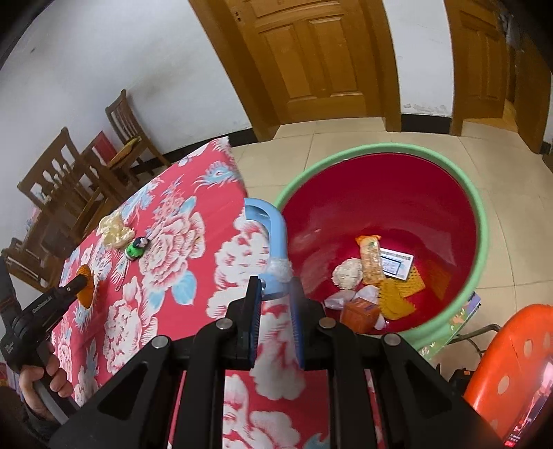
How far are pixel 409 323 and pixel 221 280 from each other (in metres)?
0.315

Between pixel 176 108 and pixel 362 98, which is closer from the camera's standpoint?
pixel 362 98

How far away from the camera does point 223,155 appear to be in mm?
333

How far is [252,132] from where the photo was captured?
1405mm

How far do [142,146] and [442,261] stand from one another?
6.434 ft

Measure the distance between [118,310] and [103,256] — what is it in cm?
16.0

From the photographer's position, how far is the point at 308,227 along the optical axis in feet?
1.010

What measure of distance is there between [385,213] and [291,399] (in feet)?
1.027

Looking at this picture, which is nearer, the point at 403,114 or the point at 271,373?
the point at 271,373

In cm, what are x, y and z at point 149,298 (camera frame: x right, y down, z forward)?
(-14.1, 7.8, 19.9)

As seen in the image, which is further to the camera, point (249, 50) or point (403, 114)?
point (249, 50)

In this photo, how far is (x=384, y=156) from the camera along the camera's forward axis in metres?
0.247

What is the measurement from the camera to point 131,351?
6.39 inches

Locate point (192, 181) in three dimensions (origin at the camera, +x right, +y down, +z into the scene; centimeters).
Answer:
(-13.0, -7.5, 31.3)

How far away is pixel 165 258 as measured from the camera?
0.226 metres

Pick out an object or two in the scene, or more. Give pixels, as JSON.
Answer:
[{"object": "orange plastic stool", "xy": [511, 352]}]

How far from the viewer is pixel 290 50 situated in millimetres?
990

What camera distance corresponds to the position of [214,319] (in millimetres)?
161
